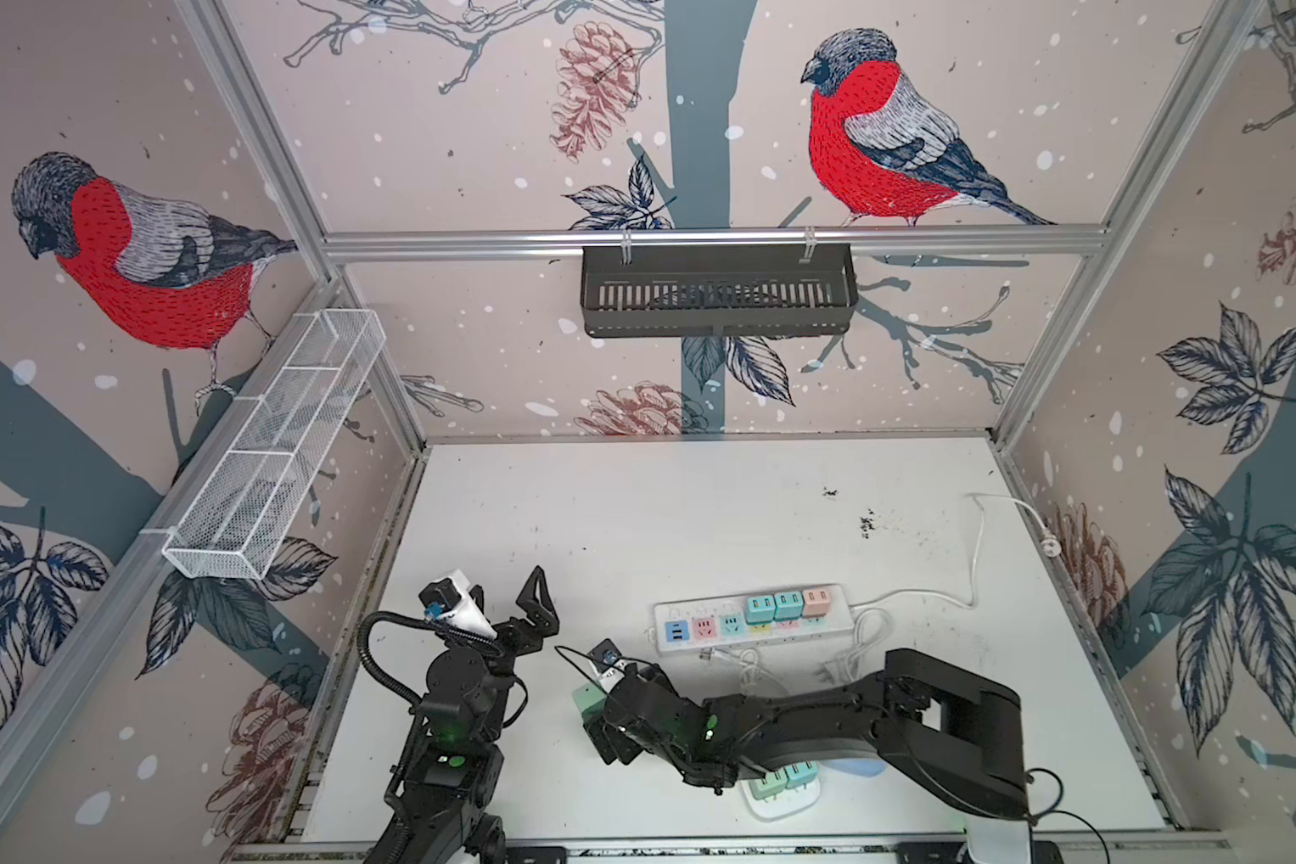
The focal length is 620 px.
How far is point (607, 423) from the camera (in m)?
1.26
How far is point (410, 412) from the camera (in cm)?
122.3
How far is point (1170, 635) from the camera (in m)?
0.84
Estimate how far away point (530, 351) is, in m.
1.13
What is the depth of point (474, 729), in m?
0.63
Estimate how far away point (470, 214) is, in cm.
93.2
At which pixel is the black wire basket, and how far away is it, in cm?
(629, 292), 95.6 cm
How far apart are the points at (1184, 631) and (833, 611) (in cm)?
45.1
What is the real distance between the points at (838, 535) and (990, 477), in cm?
33.7
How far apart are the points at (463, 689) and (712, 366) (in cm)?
75.7
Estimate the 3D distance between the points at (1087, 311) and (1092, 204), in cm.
17.6
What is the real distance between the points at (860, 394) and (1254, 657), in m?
0.69
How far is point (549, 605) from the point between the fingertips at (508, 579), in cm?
8.1
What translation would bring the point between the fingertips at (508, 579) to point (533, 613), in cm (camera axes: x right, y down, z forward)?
5.1, 2.8, -8.1
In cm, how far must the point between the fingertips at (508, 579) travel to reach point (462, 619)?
10.8
